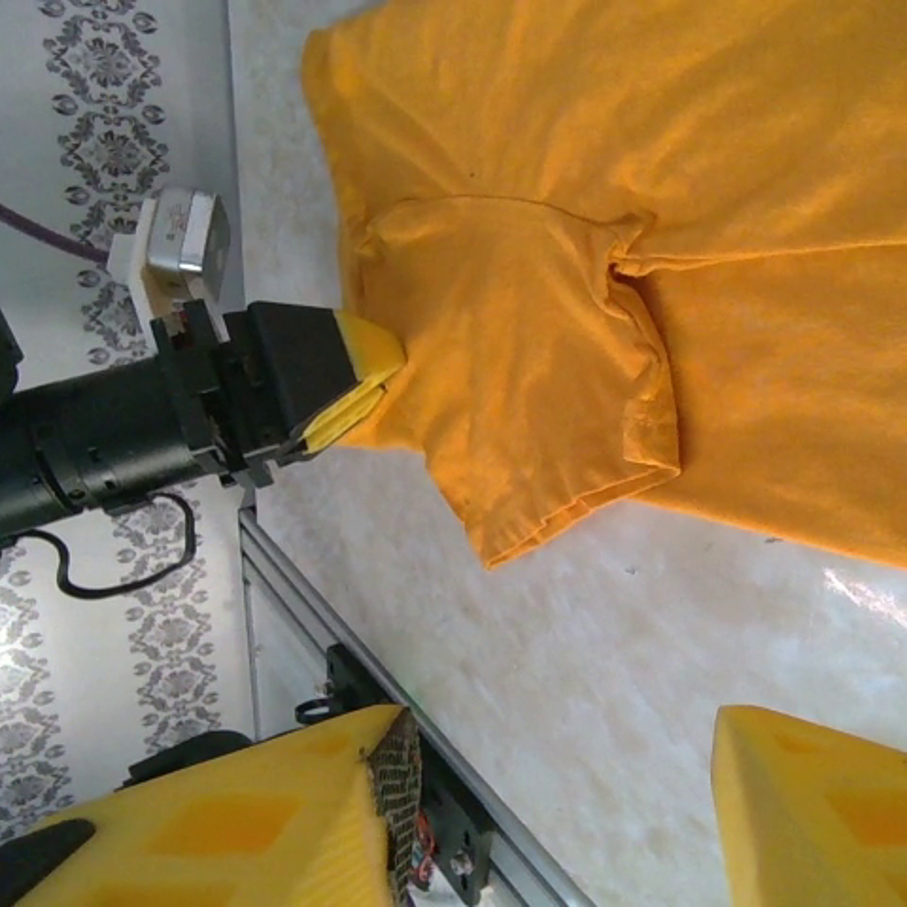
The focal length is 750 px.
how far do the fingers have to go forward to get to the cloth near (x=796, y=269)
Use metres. 0.141 metres
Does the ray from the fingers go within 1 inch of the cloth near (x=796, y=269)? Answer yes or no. no
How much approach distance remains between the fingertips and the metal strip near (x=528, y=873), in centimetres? 18.9 centimetres
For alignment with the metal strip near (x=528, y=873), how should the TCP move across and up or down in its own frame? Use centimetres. left: 1.6 centimetres, down: 29.4 centimetres
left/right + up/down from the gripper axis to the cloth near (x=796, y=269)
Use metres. right: 0.066 metres, up: 0.031 metres
